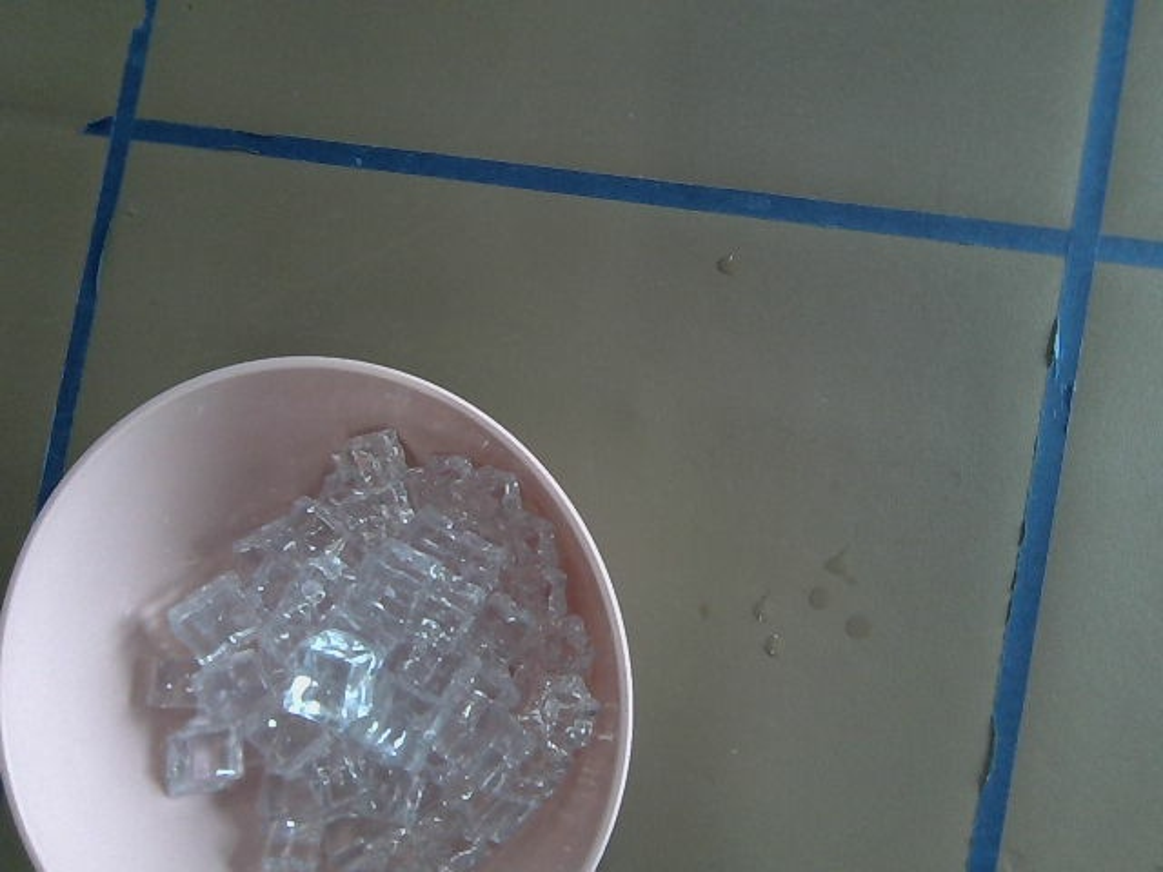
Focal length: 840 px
<question>Would a 70 millimeters slot accommodate the ice located at (204, 753) widthwise? Return a boolean.</question>
<answer>true</answer>
<question>How far into the scene is the ice located at (204, 753), counting from the camera, in mm? Roughly is fine.</question>
<answer>about 309 millimeters</answer>
